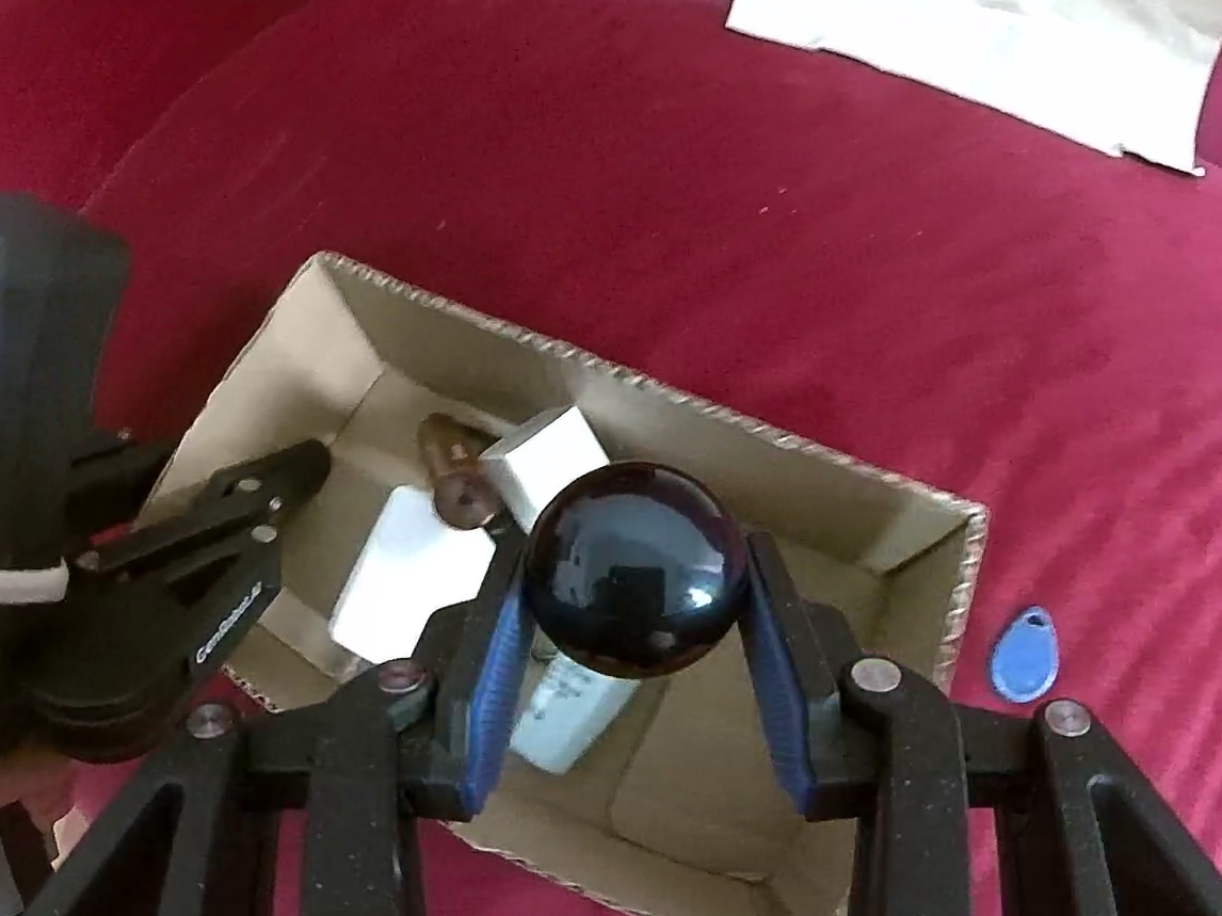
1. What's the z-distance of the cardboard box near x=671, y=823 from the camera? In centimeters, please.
about 16.5 cm
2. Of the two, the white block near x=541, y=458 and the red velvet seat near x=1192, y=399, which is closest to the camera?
the white block
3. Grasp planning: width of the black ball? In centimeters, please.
about 3.5 cm
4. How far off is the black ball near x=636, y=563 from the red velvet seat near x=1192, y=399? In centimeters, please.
about 27.9 cm
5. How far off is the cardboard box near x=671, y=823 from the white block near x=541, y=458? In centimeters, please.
about 11.9 cm
